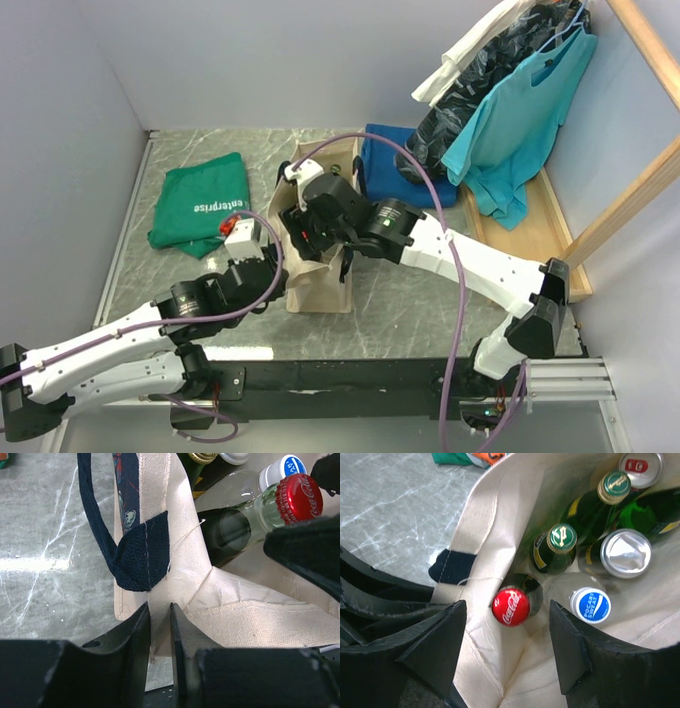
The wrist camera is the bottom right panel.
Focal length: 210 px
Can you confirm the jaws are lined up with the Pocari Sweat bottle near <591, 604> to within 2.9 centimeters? No.
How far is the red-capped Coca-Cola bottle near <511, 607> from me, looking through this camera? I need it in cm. 14.2 centimeters.
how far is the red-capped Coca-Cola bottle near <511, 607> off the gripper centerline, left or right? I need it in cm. Right 0.4 centimeters.
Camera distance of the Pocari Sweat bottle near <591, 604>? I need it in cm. 17.5 centimeters.
